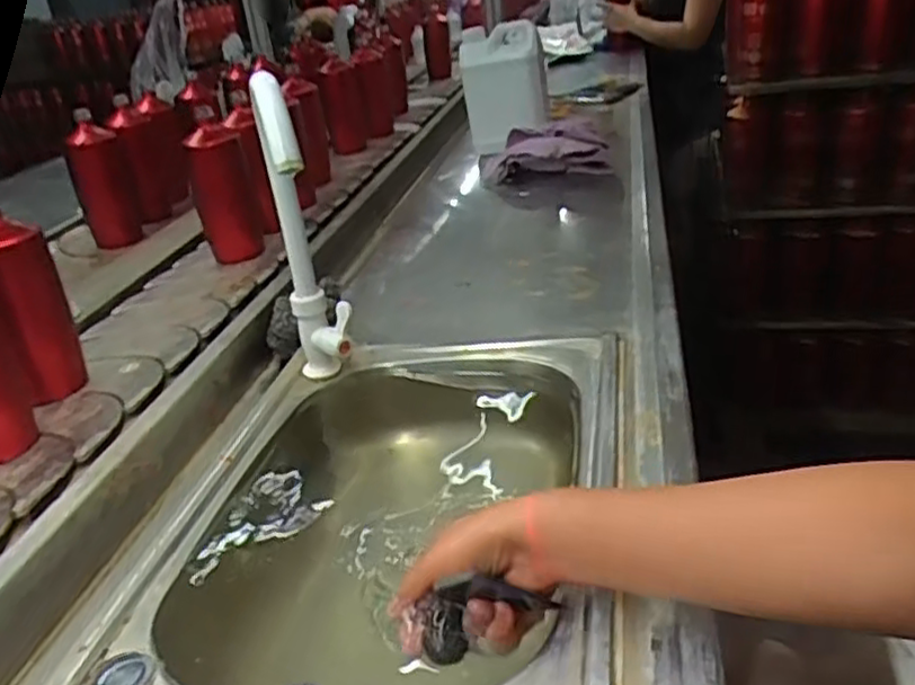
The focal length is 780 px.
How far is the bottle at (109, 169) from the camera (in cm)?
127.4
